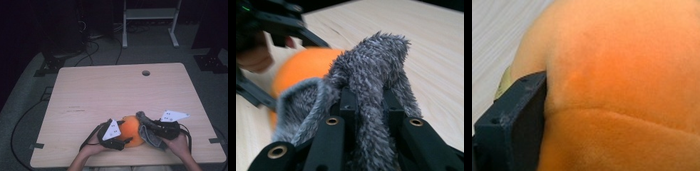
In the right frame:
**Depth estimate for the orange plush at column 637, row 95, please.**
2.9 in

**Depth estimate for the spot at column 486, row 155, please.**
2.6 in

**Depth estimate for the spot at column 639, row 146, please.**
2.9 in

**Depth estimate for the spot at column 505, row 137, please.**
2.5 in

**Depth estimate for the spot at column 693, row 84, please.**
2.9 in

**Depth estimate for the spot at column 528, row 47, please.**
3.9 in

